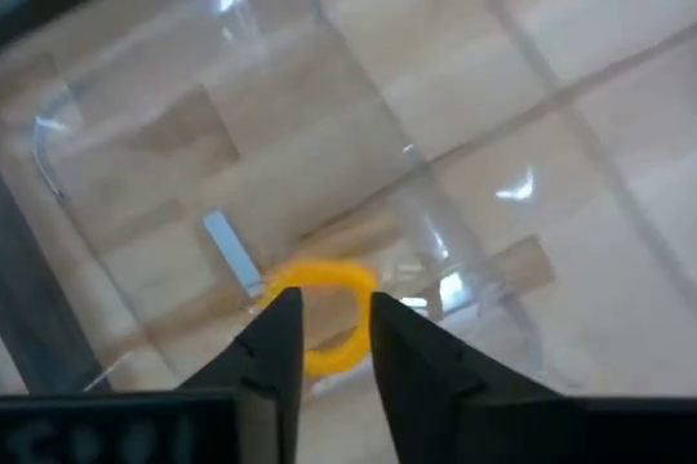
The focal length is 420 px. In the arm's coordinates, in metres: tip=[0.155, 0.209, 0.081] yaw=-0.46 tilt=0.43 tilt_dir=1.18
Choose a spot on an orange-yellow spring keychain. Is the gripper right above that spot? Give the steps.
Orange-yellow spring keychain: pixel (332, 338)
Where the gripper would land: (332, 293)
Error right in the image ≈ 0.000 m
Error up in the image ≈ -0.020 m
Image right, in the arm's axes = (cos(yaw), sin(yaw)) = (cos(-0.46), sin(-0.46)) = (0.896, -0.444)
Image up, in the arm's axes = (-sin(yaw), cos(yaw)) = (0.444, 0.896)
Move = error right * image right + error up * image up = 0.000 * (0.896, -0.444) + (-0.020) * (0.444, 0.896) = (-0.009, -0.018) m
New position = tip + move = (0.155, 0.209) + (-0.009, -0.018) = (0.146, 0.191) m
Distance to move = sqrt((-0.009)^2 + (-0.018)^2) = 0.02012 m
Lined up (within 0.02 m)? 0.02012 >= 0.02, so no
